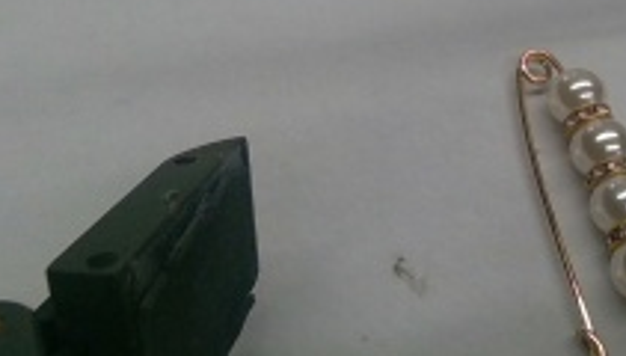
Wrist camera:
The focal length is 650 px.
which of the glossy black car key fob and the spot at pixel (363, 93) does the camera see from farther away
There isn't a glossy black car key fob in this view.
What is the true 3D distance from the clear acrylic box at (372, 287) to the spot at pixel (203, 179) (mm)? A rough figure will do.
I can't tell, because I don't see any clear acrylic box.
